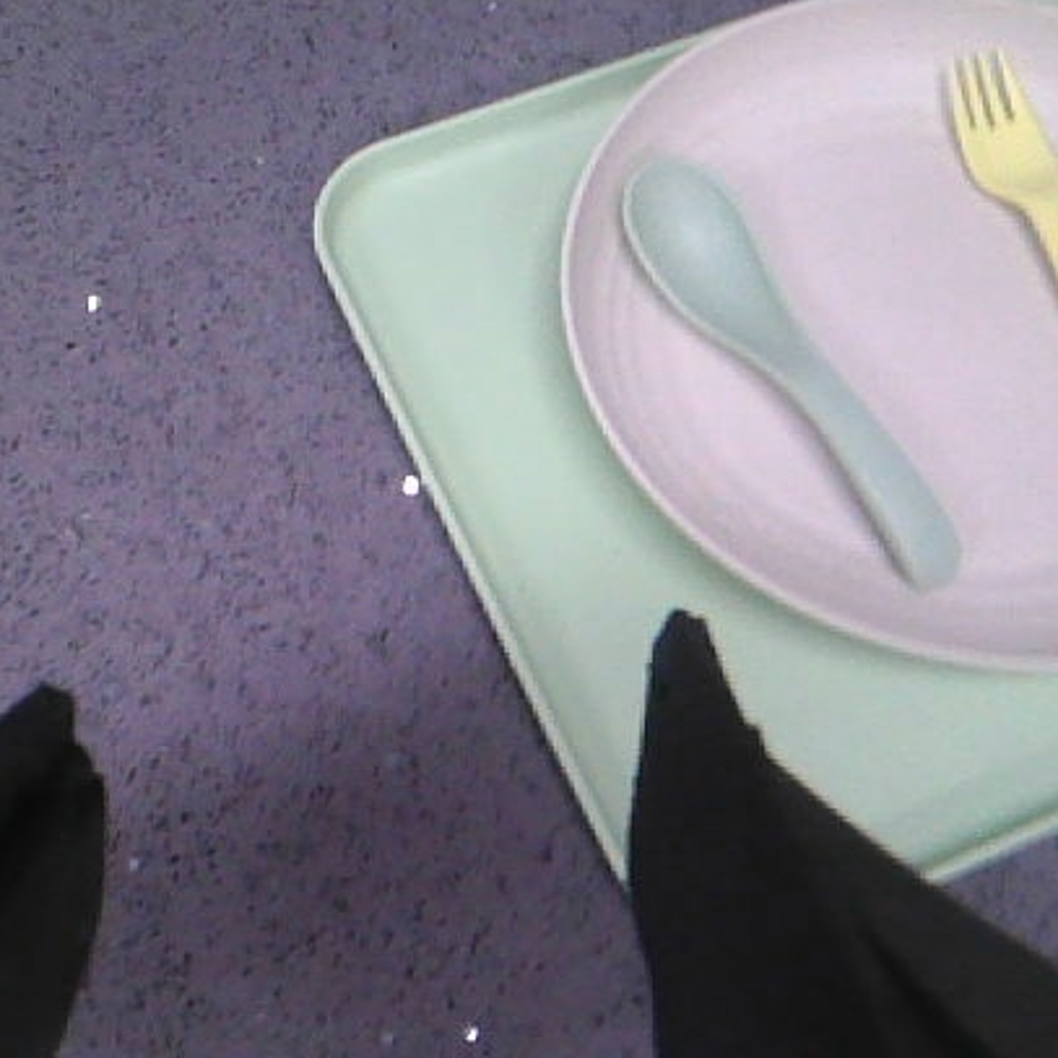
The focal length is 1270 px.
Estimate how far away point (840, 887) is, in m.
0.082
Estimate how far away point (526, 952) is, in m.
0.314
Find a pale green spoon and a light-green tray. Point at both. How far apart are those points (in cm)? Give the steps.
Pale green spoon: at (695, 248), depth ≈ 37.3 cm
Light-green tray: at (955, 765), depth ≈ 32.9 cm
Gap in the image plane ≈ 15.2 cm
Depth gap = 37.3 - 32.9 = 4.4 cm
Total distance = sqrt(gap in the image plane^2 + depth gap^2) = sqrt(15.2^2 + 4.4^2) = 15.8 cm
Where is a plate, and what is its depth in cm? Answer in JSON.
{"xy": [812, 105], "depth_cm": 41.5}
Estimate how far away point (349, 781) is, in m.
0.332
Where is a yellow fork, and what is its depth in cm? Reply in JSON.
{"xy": [1007, 154], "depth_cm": 40.3}
